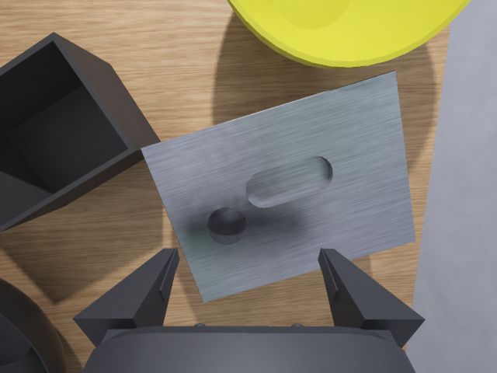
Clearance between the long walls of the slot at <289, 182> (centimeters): 2.5 cm
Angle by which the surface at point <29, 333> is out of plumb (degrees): 4 degrees
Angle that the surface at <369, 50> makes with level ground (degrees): 60 degrees
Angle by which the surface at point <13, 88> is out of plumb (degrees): 0 degrees
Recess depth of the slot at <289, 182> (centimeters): 0.7 cm
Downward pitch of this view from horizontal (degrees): 77 degrees
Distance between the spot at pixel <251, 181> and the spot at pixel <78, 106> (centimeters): 16.7 cm
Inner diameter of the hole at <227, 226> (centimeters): 2.8 cm
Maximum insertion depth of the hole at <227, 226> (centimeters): 3.2 cm
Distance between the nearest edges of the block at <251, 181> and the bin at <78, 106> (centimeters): 0.8 cm
